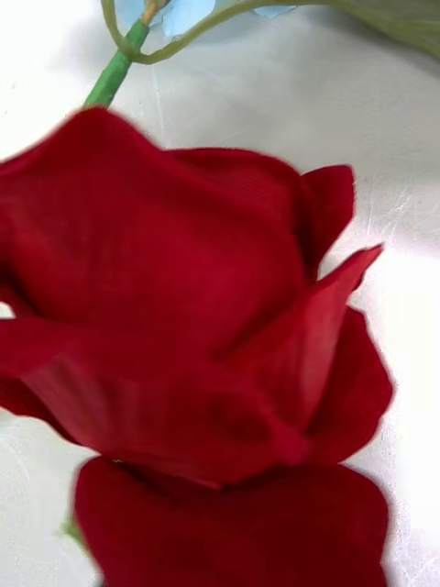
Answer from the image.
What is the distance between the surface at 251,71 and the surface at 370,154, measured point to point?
I get 4.5 centimetres.
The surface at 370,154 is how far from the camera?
10.4 centimetres from the camera.
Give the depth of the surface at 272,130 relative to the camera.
10.9 centimetres or so.
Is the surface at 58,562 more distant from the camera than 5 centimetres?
Yes.
